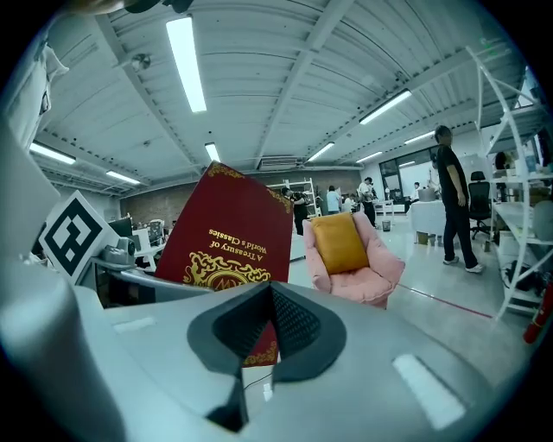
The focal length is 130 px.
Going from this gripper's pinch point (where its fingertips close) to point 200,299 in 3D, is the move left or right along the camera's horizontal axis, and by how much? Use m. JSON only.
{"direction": "left", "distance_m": 0.042}

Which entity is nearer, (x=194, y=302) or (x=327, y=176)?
(x=194, y=302)

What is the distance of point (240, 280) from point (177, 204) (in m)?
5.321

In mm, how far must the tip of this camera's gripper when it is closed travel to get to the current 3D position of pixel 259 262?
70

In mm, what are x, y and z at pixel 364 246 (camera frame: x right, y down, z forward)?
(745, 226, 955)

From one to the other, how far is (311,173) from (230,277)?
5.411 m

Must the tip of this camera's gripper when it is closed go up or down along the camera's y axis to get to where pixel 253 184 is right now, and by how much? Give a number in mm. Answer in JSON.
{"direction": "up", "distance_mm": 110}

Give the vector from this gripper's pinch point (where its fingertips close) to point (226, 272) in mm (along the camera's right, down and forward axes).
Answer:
(-52, 13, 44)

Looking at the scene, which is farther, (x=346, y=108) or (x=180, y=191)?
(x=180, y=191)

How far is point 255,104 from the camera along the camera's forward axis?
5.926 feet

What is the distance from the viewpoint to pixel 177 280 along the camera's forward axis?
0.384 feet

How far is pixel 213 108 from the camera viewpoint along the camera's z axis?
5.533 feet

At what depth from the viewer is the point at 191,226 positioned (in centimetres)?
14.3

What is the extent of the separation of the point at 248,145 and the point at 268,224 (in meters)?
3.707

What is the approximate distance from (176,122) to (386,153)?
7.446 m

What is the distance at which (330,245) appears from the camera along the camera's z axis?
3.240ft

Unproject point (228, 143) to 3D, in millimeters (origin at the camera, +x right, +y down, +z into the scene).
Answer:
(-1174, -1927, 2951)

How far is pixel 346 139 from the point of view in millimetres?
3431

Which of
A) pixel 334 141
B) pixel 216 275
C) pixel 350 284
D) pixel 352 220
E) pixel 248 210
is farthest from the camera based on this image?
pixel 334 141

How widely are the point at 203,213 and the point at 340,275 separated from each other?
3.435 feet

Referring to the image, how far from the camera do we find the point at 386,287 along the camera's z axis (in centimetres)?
59.0

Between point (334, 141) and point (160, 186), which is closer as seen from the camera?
point (334, 141)

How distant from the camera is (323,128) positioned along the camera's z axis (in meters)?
2.825

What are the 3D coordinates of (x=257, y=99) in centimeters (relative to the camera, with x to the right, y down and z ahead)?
(-29.5, -199.7, 171.5)

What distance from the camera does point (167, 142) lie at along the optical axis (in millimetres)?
2126

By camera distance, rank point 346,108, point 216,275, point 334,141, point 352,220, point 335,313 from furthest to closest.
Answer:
point 334,141 > point 346,108 > point 352,220 > point 216,275 > point 335,313

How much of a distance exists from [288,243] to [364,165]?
6.933 meters
